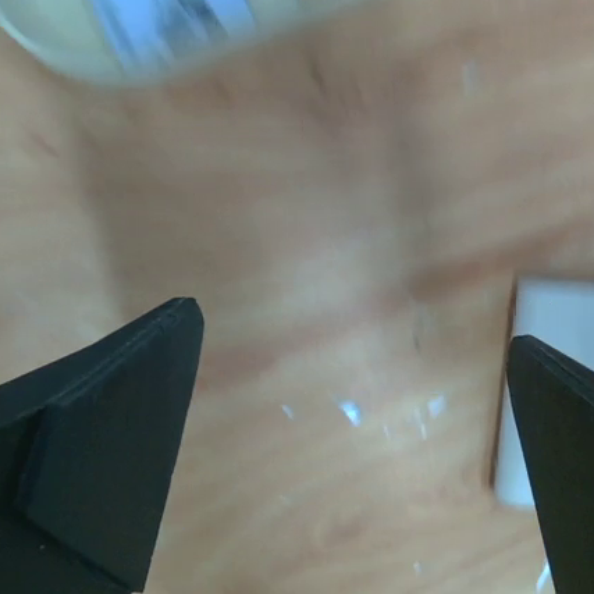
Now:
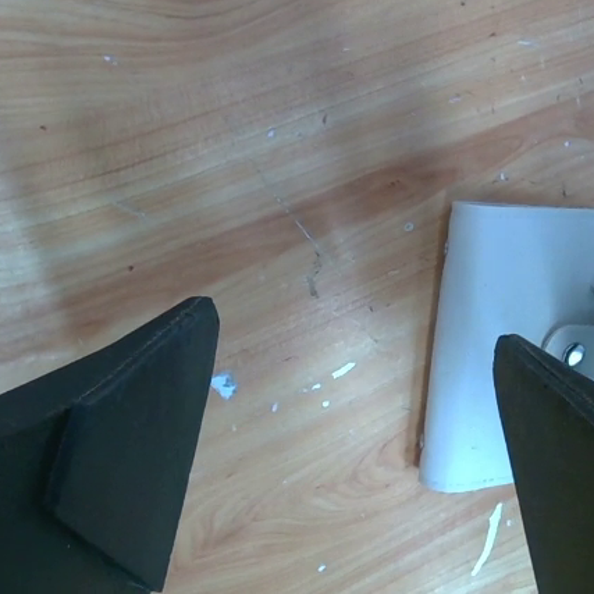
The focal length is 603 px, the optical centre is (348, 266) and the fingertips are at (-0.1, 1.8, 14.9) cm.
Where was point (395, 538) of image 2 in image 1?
[474, 547]
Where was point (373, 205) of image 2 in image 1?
[459, 280]
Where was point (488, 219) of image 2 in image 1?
[545, 292]
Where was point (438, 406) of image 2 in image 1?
[510, 435]
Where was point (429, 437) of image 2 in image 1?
[501, 460]
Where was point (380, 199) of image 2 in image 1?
[464, 276]
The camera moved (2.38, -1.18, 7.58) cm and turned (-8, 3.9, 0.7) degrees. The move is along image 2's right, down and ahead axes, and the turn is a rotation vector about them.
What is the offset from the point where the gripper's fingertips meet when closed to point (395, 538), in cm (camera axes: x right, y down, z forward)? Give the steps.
Match in image 1: (474, 547)
Lens distortion: small
With the camera's turn undone = (474, 547) rotated by (8, -3.9, -0.7) degrees = (429, 446)
Parallax in y = 446 - 538 = -92 px
Pixels from centre = 446 - 266 = 180 px
Depth = (focal length * move down - pixels from centre * move ahead) / parallax = (603 * (-1.18) - 180 * 7.58) / (-92) = (-711.54 - 1364.4) / (-92) = -2075.94 / (-92) = 22.6 cm
Right of the camera = (x - centre x) * depth / focal length = (395 - 348) * 22.6 / 603 = 1.8 cm
Down from the camera = (y - centre y) * depth / focal length = (538 - 266) * 22.6 / 603 = 10.2 cm
Offset = (right, down, depth) - fingertips = (1.8, 10.2, 22.6) - (-0.1, 1.8, 14.9) = (1.9, 8.4, 7.7) cm
Would the fingertips close on that exact spot? no
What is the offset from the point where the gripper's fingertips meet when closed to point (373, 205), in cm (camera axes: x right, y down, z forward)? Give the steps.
Match in image 1: (459, 280)
Lens distortion: small
With the camera's turn undone = (459, 280) rotated by (8, -3.9, -0.7) degrees = (417, 195)
Parallax in x = 417 - 373 = 44 px
Pixels from centre = 417 - 348 = 69 px
Depth = (focal length * move right - pixels from centre * move ahead) / parallax = (603 * 2.38 - 69 * 7.58) / 44 = (1435.14 - 523.02) / 44 = 912.12 / 44 = 20.7 cm
Right of the camera = (x - centre x) * depth / focal length = (373 - 348) * 20.7 / 603 = 0.9 cm
Down from the camera = (y - centre y) * depth / focal length = (205 - 266) * 20.7 / 603 = -2.1 cm
Offset = (right, down, depth) - fingertips = (0.9, -2.1, 20.7) - (-0.1, 1.8, 14.9) = (1.0, -3.9, 5.8) cm
Would the fingertips close on that exact spot? no
